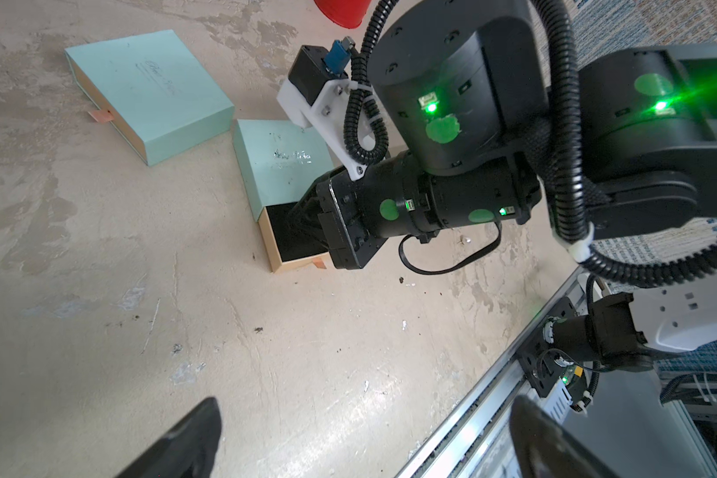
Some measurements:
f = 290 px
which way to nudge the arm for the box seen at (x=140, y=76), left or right left
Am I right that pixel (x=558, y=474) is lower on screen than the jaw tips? yes
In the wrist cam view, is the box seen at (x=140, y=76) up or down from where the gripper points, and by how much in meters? 0.092m up
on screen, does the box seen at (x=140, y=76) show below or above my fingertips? above
